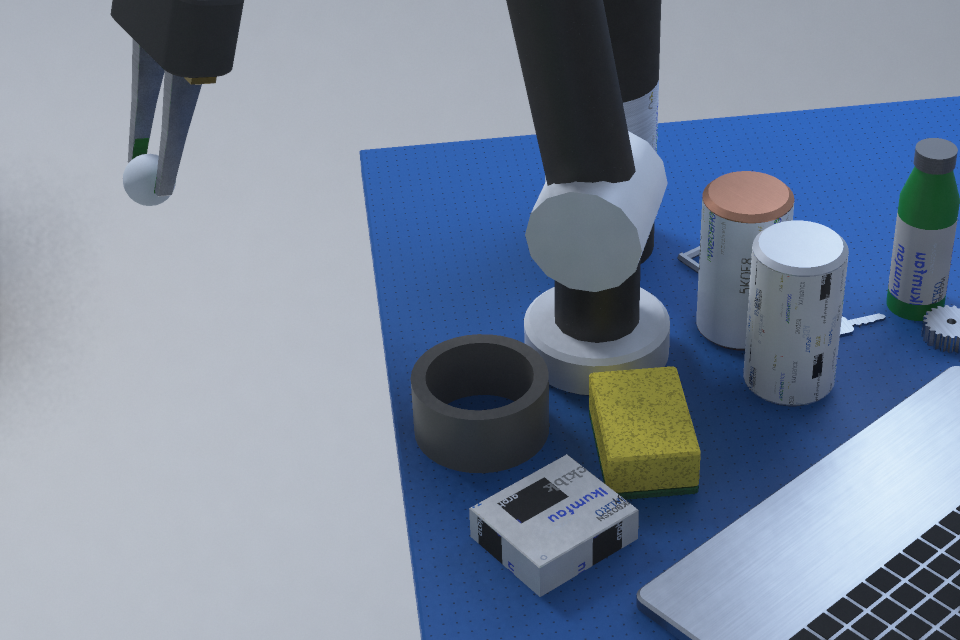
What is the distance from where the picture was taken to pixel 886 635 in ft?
3.62

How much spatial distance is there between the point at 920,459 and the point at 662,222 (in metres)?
0.35

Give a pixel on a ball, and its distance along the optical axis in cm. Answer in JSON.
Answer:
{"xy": [142, 180], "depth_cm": 136.0}

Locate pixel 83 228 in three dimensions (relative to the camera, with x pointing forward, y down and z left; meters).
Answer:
(3.071, -0.156, 0.674)

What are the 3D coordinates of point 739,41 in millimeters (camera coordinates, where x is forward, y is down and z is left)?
(3530, -544, -507)

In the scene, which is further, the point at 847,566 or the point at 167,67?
the point at 167,67

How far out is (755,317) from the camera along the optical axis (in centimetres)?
127.2

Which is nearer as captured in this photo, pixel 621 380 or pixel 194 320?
pixel 621 380

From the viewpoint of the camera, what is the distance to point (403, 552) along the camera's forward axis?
7.916 feet

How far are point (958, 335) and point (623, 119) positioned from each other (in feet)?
1.03

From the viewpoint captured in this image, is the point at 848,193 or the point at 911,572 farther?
the point at 848,193

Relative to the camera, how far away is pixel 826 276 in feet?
4.04

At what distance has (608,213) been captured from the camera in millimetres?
1225

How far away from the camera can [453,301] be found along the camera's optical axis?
4.650 feet

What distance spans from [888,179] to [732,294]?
290 mm

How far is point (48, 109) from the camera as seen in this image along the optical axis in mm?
3403

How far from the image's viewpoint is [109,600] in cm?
235.9

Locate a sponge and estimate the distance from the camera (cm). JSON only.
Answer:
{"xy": [644, 433], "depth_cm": 122.4}

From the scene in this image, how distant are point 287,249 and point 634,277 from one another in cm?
176.2
